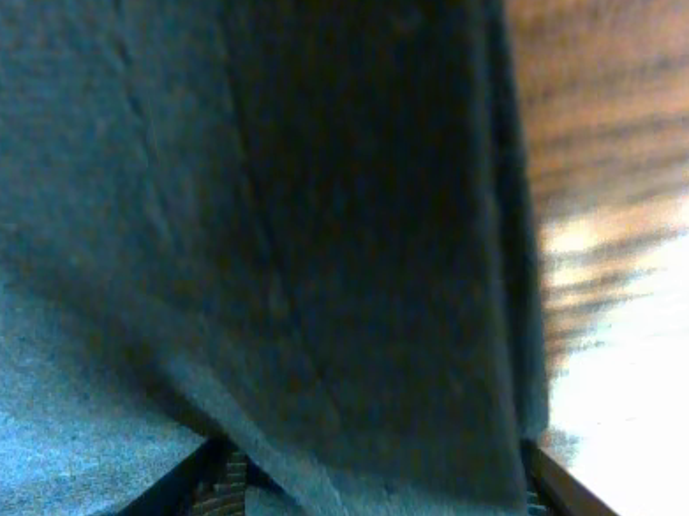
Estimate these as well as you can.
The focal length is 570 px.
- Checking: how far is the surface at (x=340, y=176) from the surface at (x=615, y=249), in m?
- approx. 0.032 m
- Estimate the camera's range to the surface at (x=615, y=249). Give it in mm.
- approx. 64 mm
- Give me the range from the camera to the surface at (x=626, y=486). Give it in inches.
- approx. 3.9 in
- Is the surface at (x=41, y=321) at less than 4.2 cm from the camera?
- nope
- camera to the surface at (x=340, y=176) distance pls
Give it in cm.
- approx. 6.3 cm
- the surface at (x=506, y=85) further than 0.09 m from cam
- nope
